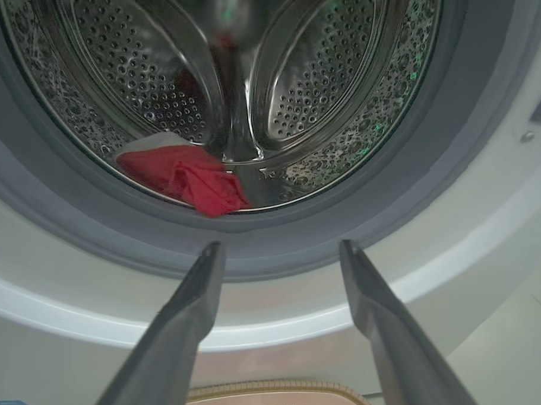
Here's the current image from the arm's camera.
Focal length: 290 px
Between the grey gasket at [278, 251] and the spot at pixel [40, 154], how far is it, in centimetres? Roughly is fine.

16

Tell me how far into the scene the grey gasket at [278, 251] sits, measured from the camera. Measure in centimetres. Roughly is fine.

22

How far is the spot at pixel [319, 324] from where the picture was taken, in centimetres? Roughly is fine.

26

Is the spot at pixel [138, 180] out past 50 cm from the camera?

nope

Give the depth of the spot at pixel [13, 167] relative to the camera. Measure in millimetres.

152

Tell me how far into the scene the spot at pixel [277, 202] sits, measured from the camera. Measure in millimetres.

267

